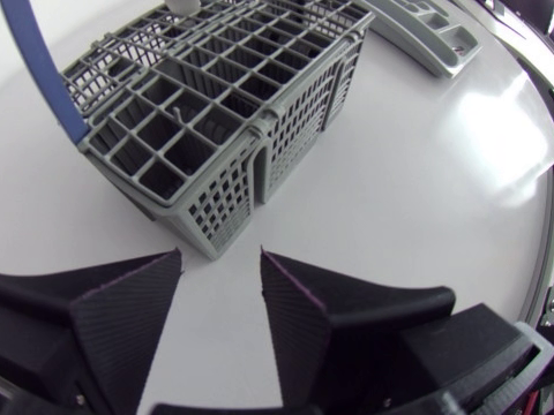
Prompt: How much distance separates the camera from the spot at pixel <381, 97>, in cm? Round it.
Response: Approximately 28 cm

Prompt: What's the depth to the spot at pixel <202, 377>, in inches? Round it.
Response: Approximately 6 in

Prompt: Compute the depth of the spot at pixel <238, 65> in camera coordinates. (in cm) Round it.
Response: Approximately 12 cm

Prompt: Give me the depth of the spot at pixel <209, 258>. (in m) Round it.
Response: Approximately 0.20 m

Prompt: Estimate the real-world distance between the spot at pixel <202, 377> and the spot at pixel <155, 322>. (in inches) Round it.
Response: Approximately 5 in

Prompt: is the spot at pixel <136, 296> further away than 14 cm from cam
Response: Nope

